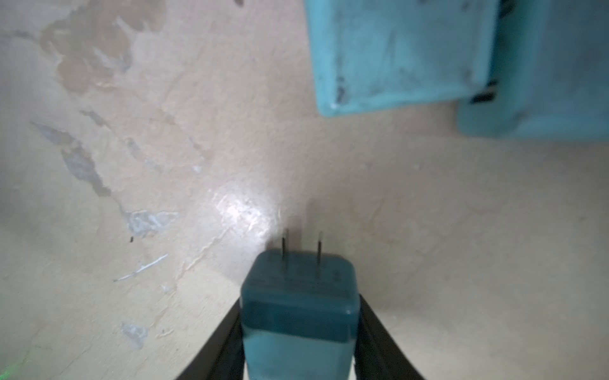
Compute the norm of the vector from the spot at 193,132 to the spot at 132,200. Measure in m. 0.047m
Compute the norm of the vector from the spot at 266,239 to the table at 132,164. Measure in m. 0.069m
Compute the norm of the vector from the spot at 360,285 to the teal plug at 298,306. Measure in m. 0.037m
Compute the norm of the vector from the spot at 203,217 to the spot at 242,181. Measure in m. 0.026m
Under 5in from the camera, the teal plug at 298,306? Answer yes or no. Yes
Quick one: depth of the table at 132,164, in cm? 9.7cm
